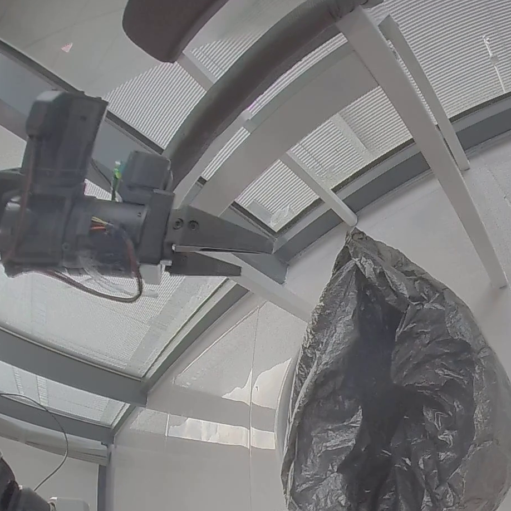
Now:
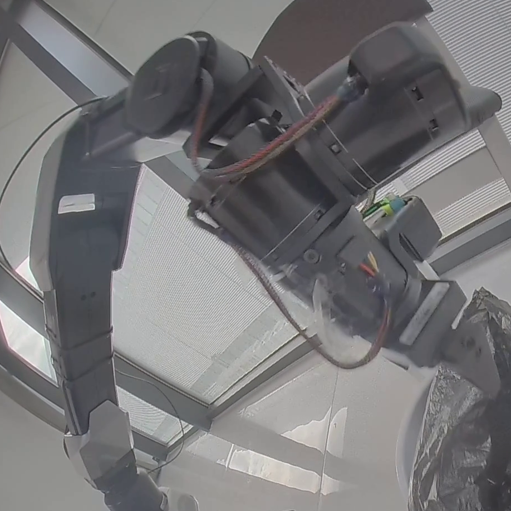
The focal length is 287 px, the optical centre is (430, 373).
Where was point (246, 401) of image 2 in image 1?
[177, 368]
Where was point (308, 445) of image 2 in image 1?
[239, 410]
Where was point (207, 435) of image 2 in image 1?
[146, 410]
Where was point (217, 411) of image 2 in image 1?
[150, 383]
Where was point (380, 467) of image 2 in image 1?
hidden
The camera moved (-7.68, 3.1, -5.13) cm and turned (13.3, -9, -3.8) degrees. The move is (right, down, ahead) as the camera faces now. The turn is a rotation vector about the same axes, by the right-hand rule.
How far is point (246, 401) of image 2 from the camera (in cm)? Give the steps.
Same point in image 1: (177, 368)
Lens distortion: too large to triangulate
Estimated depth ≈ 131.8 cm
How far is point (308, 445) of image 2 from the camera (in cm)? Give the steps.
Same point in image 1: (239, 410)
Lens distortion: too large to triangulate
Estimated depth ≈ 85.6 cm
